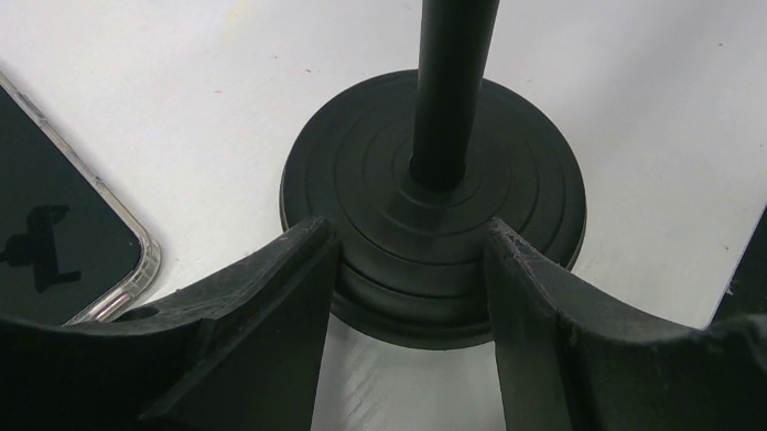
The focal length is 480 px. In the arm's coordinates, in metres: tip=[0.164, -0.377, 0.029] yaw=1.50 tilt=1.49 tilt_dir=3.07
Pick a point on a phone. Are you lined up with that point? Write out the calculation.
Phone: pixel (54, 255)
Spot straight below the gripper: (407, 237)
Gap right in the picture ≈ -0.116 m
Gap up in the picture ≈ -0.006 m
Picture right, in the arm's axes = (cos(yaw), sin(yaw)) = (cos(1.50), sin(1.50)) = (0.071, 0.997)
Picture up, in the arm's axes = (-sin(yaw), cos(yaw)) = (-0.997, 0.071)
Move = gap right * picture right + gap up * picture up = -0.116 * (0.071, 0.997) + (-0.006) * (-0.997, 0.071) = (-0.002, -0.116) m
Goal = tip + move = (0.164, -0.377) + (-0.002, -0.116) = (0.162, -0.493) m
Distance to move = sqrt((-0.002)^2 + (-0.116)^2) = 0.116 m
Lined up (within 0.02 m)? 0.116 >= 0.02, so no
